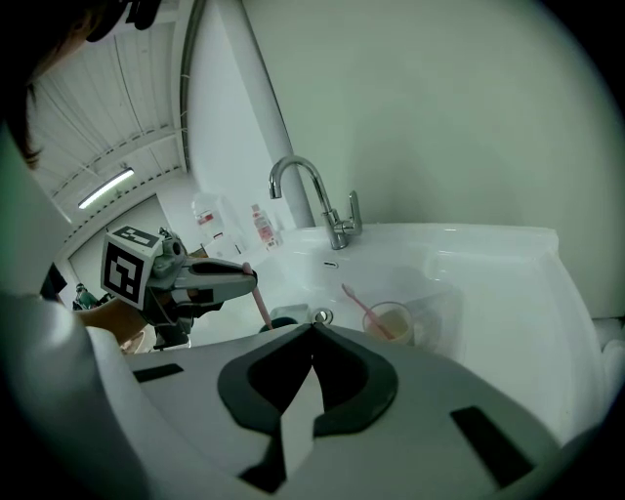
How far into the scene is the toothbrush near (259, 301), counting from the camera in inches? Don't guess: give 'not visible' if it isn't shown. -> Approx. 8.0 inches.
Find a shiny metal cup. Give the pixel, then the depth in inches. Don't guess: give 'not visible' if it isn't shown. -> not visible
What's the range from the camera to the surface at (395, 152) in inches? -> Approx. 13.3 inches.
